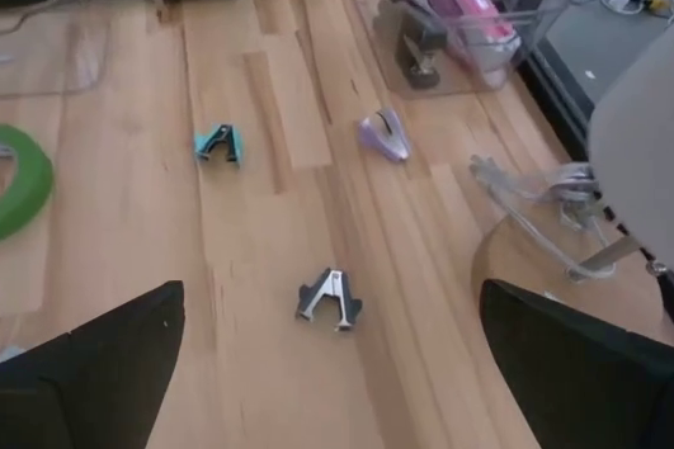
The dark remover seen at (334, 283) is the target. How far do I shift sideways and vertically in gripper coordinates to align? 2 centimetres to the right, then 11 centimetres down
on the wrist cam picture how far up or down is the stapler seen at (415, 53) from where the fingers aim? 8 centimetres up
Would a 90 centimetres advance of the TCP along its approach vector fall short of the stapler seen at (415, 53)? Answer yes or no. no
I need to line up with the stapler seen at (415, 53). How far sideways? 12 centimetres to the right
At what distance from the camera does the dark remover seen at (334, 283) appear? ~35 centimetres
